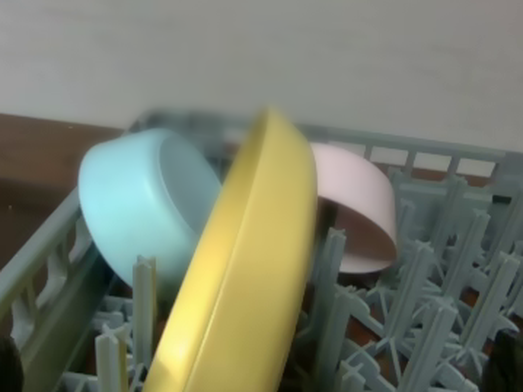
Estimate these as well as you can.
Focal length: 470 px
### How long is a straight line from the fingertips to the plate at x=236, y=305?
0.8 inches.

